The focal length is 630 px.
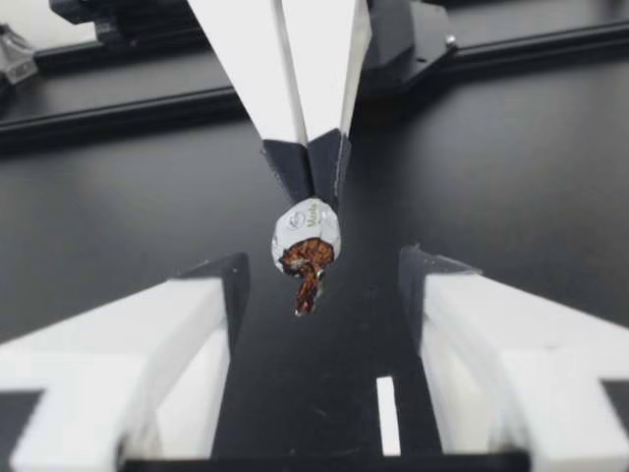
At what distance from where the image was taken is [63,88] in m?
0.719

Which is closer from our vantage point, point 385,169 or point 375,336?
point 375,336

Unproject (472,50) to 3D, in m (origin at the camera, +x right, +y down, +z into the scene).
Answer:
(0.130, -0.171, 0.590)

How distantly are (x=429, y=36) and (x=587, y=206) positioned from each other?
0.843 ft

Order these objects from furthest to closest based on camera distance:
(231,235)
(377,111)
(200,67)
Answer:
(200,67) > (377,111) > (231,235)

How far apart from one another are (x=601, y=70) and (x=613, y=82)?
2.1 cm

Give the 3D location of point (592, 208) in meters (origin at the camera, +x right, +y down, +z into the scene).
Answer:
(0.178, -0.016, 0.432)

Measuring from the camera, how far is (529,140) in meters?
0.499

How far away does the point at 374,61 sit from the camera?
57.8 cm

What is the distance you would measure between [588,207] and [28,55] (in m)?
0.672

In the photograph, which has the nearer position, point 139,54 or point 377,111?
point 377,111

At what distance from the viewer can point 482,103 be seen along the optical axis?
547 mm

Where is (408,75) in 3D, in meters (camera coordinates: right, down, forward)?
(0.067, -0.142, 0.566)

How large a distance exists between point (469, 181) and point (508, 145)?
2.09 inches

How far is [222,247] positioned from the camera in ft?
1.551

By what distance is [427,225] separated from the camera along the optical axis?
450 mm

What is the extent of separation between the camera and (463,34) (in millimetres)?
638

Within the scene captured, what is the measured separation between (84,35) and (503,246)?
0.644 m

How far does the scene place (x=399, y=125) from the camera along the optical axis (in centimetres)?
54.5

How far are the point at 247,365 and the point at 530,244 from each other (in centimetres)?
20.2

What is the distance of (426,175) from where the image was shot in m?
0.490

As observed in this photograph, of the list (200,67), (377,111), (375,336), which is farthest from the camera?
(200,67)

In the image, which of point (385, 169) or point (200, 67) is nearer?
point (385, 169)
